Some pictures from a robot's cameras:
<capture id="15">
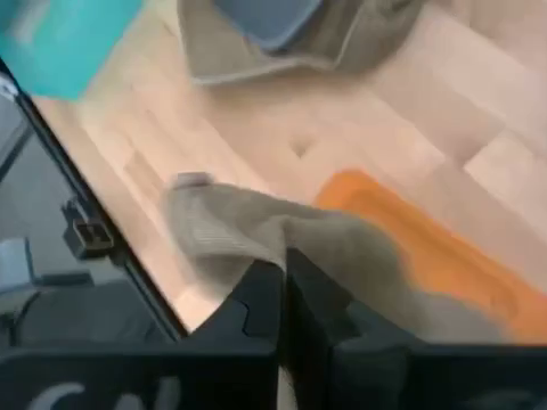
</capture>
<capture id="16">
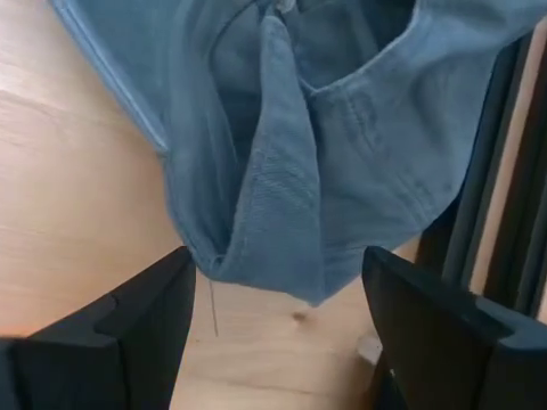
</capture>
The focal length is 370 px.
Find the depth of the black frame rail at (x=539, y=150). Estimated at 23.4 cm.
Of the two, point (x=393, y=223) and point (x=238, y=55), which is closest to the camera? point (x=238, y=55)
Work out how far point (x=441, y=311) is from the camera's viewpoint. Roughly 7.3 cm.
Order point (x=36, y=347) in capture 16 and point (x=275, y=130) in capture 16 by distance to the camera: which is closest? Point (x=36, y=347) in capture 16, it seems.
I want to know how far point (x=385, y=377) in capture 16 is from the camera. That's 19.4 cm.
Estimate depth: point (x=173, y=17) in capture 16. Looks like 13.1 cm.
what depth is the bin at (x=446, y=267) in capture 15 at Around 34.4 cm.
